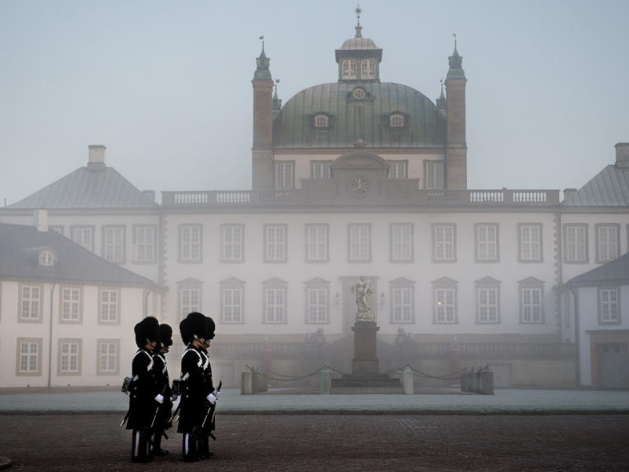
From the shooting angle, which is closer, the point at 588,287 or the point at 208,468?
the point at 208,468

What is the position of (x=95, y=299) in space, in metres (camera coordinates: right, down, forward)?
(-10.74, 3.13, 49.16)

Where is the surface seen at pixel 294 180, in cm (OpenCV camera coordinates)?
(-122, -348, 6210)

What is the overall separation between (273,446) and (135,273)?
39422mm

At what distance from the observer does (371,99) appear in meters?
64.5

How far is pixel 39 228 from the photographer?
52.4 metres

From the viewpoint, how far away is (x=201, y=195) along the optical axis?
56590 millimetres

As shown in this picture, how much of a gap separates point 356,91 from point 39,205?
69.5ft

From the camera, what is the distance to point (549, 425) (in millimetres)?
21188

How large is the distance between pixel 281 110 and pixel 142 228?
529 inches

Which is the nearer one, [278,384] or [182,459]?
[182,459]

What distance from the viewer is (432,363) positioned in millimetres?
48618

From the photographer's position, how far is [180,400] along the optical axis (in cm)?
1468

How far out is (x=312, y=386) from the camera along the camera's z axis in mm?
45399

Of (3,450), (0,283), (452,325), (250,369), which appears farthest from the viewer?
(452,325)

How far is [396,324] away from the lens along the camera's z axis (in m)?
54.1

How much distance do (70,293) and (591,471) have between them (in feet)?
126

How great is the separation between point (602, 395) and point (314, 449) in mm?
24876

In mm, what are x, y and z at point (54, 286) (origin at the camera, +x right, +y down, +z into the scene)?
(-12347, 2384, 47618)

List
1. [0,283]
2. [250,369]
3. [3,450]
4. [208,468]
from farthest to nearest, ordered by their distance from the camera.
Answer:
[0,283] > [250,369] > [3,450] > [208,468]

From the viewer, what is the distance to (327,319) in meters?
54.1

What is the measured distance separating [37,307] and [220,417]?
2542cm

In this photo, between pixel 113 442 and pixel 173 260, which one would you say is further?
pixel 173 260
